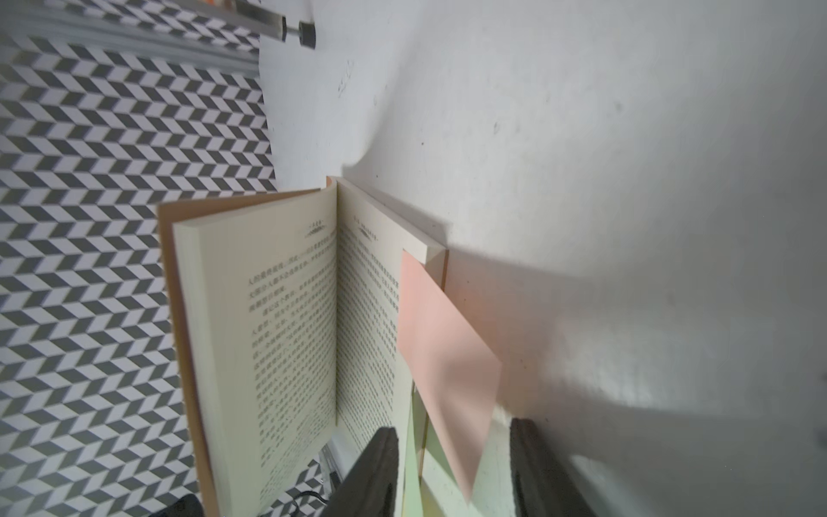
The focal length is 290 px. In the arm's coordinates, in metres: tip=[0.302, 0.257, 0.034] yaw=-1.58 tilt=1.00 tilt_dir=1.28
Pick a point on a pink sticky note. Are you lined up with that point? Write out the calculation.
Pink sticky note: pixel (443, 353)
Going straight down, the gripper lands at: (425, 430)
Error right in the image ~ -0.011 m (measured in the arm's xy plane; from this camera angle, the point appears right of the landing spot)
Error up in the image ~ 0.016 m
Image right, in the arm's axes = (cos(yaw), sin(yaw)) = (cos(-1.58), sin(-1.58)) = (-0.009, -1.000)
Image up, in the arm's axes = (-sin(yaw), cos(yaw)) = (1.000, -0.009)
Move = error right * image right + error up * image up = -0.011 * (-0.009, -1.000) + 0.016 * (1.000, -0.009) = (0.016, 0.011) m
Goal = tip + move = (0.302, 0.257) + (0.016, 0.011) = (0.318, 0.268) m
Distance to move = sqrt(0.016**2 + 0.011**2) = 0.019 m
Lined up (within 0.02 m)? 0.019 < 0.02, so yes
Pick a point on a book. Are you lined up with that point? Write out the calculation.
Book: pixel (287, 313)
Going straight down, the gripper lands at: (425, 430)
Error right in the image ~ -0.098 m
Error up in the image ~ 0.010 m
Image right, in the arm's axes = (cos(yaw), sin(yaw)) = (cos(-1.58), sin(-1.58)) = (-0.009, -1.000)
Image up, in the arm's axes = (-sin(yaw), cos(yaw)) = (1.000, -0.009)
Move = error right * image right + error up * image up = -0.098 * (-0.009, -1.000) + 0.010 * (1.000, -0.009) = (0.011, 0.098) m
Goal = tip + move = (0.302, 0.257) + (0.011, 0.098) = (0.313, 0.355) m
Distance to move = sqrt(0.011**2 + 0.098**2) = 0.099 m
Lined up (within 0.02 m)? 0.099 >= 0.02, so no
